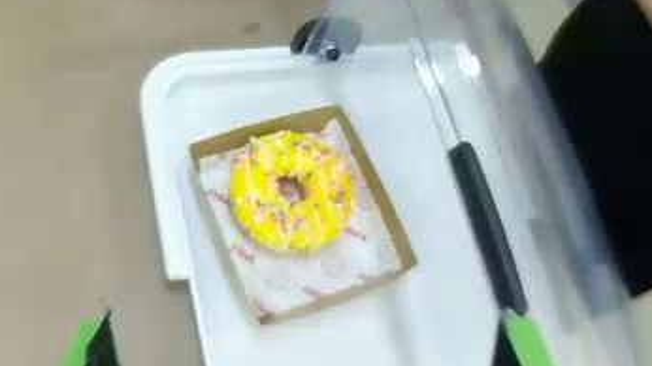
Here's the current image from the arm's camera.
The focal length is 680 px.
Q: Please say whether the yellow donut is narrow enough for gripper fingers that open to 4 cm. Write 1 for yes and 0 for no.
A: 0
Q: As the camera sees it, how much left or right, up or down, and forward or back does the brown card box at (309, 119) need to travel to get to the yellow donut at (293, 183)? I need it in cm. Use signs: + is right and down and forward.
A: (-1.3, 4.8, -2.7)
